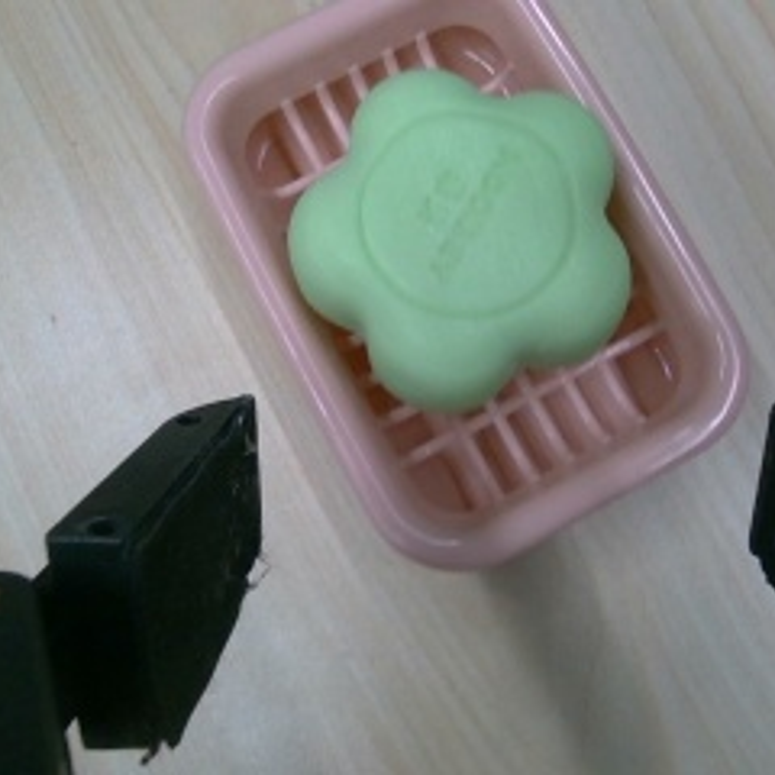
object width the green flower-shaped soap at x=460, y=227 - 65 mm
measured depth of the green flower-shaped soap at x=460, y=227 - 126 mm
the pink slatted soap dish at x=689, y=389 depth - 147 mm
the pink slatted soap dish at x=689, y=389 → the green flower-shaped soap at x=460, y=227 length - 60 mm
